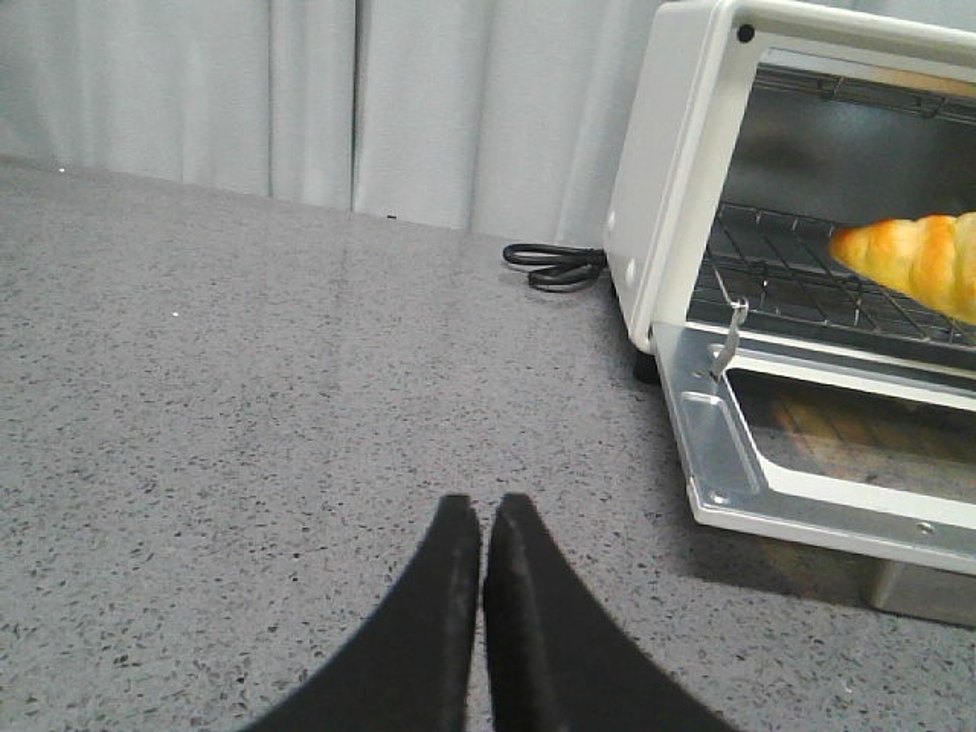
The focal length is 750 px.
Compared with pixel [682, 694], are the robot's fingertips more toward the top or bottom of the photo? The robot's fingertips are closer to the top edge than pixel [682, 694].
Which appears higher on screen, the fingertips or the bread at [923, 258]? The bread at [923, 258] is higher in the frame.
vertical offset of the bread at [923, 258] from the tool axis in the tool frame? Go 2.3 cm down.
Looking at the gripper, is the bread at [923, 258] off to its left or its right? I'm going with right.
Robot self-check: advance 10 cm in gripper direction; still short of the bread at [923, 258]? Yes.
